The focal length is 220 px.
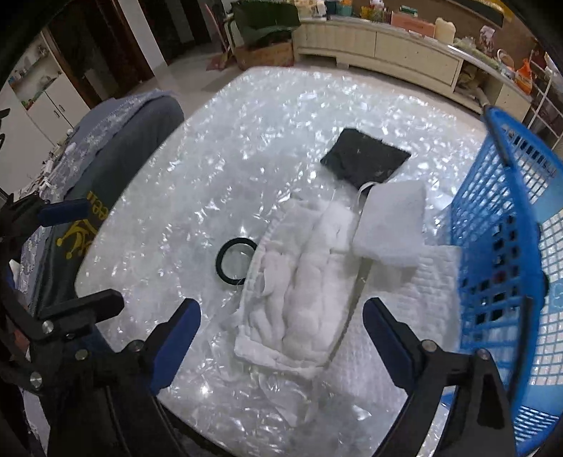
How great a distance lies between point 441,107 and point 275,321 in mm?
1495

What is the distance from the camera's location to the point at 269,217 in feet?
0.748

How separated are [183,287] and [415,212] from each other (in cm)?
23.1

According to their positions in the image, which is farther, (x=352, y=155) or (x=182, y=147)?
(x=182, y=147)

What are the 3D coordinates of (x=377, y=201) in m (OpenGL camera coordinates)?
(0.089, 0.026, -0.189)

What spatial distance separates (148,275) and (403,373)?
25.7cm

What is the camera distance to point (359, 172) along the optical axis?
226mm

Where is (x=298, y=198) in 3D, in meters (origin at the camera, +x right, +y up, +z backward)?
(0.019, 0.033, -0.234)

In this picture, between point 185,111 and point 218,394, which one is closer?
point 218,394

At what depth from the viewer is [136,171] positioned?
0.492 metres

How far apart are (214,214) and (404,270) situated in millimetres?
199

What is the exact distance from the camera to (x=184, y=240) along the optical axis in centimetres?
23.1

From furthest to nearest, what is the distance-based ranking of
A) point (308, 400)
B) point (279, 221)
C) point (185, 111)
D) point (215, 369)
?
point (185, 111), point (279, 221), point (215, 369), point (308, 400)

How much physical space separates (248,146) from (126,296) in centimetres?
25.3

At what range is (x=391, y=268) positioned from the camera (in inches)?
5.92

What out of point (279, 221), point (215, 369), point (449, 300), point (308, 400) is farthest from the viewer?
point (279, 221)

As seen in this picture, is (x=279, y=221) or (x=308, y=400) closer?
(x=308, y=400)

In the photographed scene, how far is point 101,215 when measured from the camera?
433 millimetres

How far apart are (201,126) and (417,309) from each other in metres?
0.383

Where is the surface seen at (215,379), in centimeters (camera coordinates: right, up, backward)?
(-6.2, -13.9, -16.1)

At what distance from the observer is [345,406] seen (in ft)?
0.443

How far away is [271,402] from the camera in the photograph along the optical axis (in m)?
0.146

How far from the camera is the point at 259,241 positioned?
0.702ft
